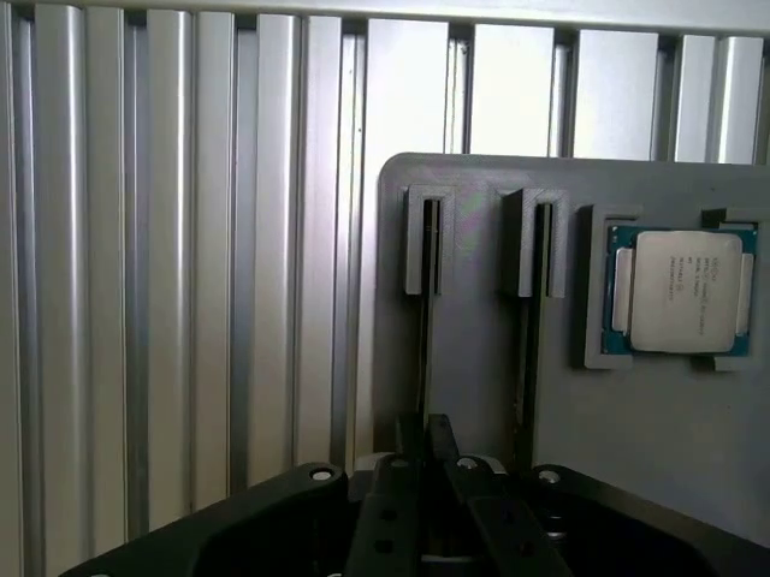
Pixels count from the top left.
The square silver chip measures 3.8 centimetres across.
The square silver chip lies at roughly 16.2 centimetres from the camera.
